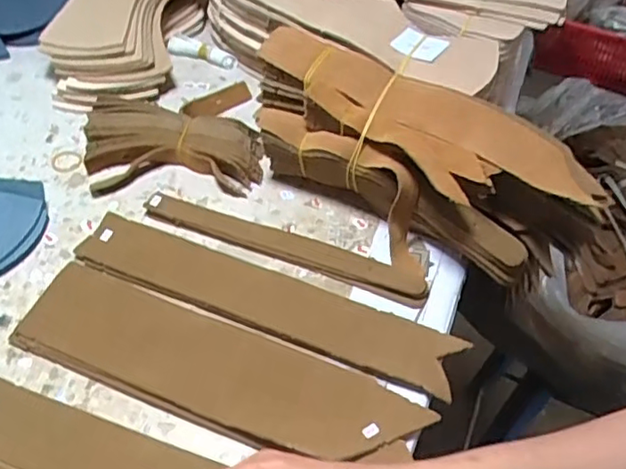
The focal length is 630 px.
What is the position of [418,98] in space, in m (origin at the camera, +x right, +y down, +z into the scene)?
(0.067, -0.087, 0.397)

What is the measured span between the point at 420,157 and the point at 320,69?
0.308ft

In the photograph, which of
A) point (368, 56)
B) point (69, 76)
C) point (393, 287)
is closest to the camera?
point (393, 287)

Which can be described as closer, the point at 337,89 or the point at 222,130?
the point at 337,89

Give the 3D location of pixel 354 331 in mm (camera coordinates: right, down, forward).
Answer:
(25, 57, 369)

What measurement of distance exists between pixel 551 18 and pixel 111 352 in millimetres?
383

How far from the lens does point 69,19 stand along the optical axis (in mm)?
491

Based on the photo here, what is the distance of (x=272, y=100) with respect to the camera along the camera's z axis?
1.452 ft

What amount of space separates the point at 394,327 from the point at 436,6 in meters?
0.253

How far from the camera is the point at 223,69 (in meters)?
0.541

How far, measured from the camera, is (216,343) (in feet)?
1.167

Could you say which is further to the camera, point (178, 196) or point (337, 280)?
point (178, 196)

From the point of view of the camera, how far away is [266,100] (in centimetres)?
44.7

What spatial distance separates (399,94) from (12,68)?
340mm

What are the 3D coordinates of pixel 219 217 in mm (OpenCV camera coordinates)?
(-63, -11, 421)

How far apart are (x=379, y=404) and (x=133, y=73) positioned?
1.055ft

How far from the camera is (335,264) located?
0.400 m

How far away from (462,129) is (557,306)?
0.855 feet

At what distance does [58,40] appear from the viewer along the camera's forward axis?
19.30 inches

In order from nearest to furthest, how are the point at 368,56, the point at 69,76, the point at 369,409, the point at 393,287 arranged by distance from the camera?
1. the point at 369,409
2. the point at 393,287
3. the point at 368,56
4. the point at 69,76

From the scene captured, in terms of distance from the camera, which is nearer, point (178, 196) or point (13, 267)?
point (13, 267)

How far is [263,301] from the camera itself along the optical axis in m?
0.378

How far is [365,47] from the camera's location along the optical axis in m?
0.438
